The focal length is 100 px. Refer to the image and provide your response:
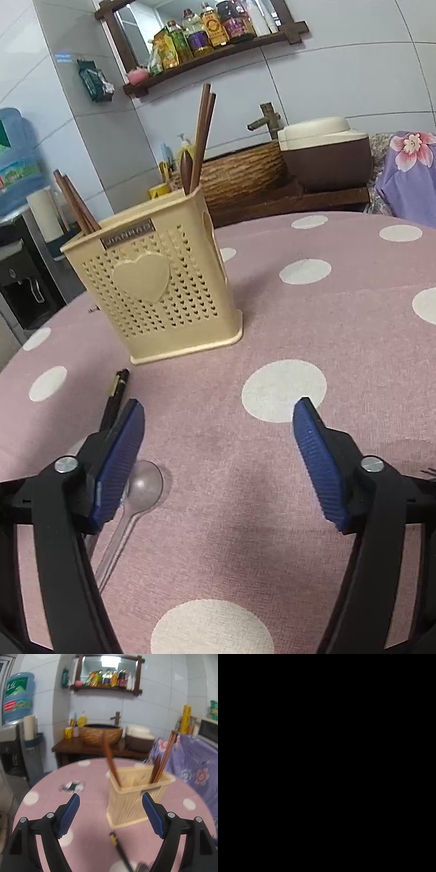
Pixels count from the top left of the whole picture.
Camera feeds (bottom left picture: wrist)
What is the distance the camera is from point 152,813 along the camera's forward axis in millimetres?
81

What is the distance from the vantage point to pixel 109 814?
26.6 cm

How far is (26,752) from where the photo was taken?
0.594 m

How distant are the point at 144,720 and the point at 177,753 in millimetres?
556

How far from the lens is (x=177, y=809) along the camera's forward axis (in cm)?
30.8

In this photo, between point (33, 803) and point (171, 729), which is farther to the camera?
point (171, 729)

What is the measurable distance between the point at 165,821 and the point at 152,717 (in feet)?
4.161

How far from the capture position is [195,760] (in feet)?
2.378

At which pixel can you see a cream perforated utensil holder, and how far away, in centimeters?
(127,806), 20.4 centimeters

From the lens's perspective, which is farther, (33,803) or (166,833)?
(33,803)

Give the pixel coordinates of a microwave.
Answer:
(212, 734)

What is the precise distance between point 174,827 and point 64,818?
3.38 inches

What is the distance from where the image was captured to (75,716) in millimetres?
1043

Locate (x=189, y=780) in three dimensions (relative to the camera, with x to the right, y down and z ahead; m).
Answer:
(0.750, 0.157, 0.745)

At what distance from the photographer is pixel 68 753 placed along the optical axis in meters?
0.789

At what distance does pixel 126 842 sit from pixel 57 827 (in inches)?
9.15

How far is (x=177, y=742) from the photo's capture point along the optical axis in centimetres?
96.1

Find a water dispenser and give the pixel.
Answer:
(15, 704)

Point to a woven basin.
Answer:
[101,733]

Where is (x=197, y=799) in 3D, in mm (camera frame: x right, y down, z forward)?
(430, 170, 343)
